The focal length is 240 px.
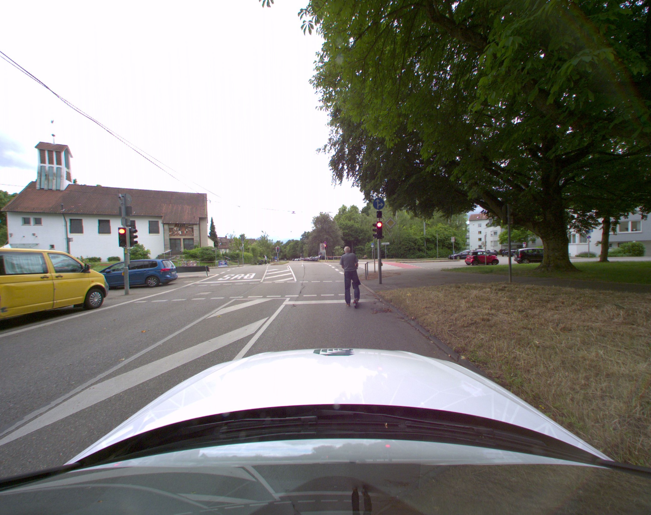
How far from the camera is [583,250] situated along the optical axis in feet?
110

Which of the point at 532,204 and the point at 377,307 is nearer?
the point at 377,307

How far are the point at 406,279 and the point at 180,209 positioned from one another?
4559 cm

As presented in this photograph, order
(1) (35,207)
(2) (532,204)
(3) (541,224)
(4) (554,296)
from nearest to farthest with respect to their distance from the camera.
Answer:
(4) (554,296) → (3) (541,224) → (2) (532,204) → (1) (35,207)

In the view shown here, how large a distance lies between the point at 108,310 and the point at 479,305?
1047 cm

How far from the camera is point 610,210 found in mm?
13232

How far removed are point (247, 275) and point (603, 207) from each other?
21.8 m

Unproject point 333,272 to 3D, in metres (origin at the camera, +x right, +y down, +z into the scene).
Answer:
(0.25, 1.36, 20.09)

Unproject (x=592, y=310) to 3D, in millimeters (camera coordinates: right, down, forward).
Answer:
(4720, 958, 4374)

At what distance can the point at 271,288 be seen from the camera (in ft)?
38.3

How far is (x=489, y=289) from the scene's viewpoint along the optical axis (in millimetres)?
7176

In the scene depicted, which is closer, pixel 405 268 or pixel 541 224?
pixel 541 224

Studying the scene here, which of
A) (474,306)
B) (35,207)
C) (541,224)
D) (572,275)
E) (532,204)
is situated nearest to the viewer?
(474,306)

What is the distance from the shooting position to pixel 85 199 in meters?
39.9

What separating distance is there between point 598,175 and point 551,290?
8.50 metres

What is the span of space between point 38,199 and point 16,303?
49.6 metres

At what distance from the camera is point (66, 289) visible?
23.1 feet

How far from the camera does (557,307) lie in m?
4.90

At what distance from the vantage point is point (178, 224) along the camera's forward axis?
42.2m

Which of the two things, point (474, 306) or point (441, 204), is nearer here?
point (474, 306)

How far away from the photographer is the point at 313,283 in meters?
13.3

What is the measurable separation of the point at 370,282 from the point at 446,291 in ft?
19.4

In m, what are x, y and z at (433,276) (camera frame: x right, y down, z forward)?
(5.96, 1.17, 14.01)
